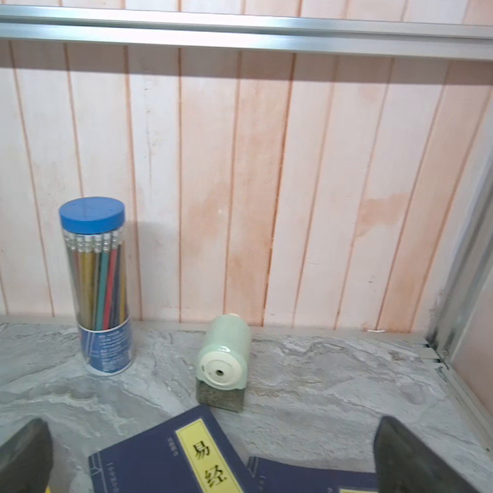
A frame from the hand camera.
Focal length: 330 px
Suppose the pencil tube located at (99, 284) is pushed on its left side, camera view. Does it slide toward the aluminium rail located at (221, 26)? yes
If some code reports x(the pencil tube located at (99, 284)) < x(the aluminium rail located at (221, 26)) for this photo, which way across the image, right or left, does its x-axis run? right
